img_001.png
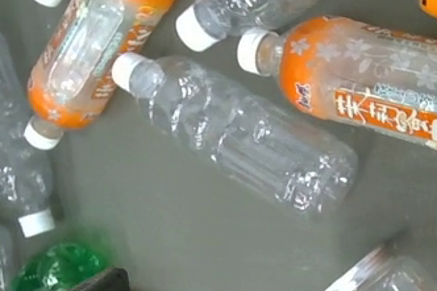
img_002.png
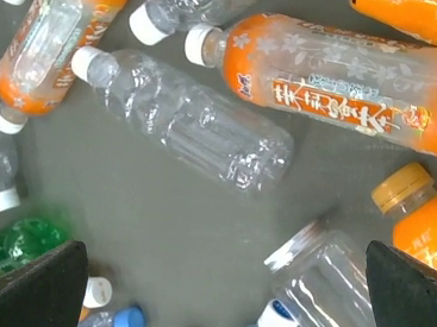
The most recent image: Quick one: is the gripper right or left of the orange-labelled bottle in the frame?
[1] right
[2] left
[1]
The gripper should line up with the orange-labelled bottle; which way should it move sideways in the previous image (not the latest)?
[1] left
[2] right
[1]
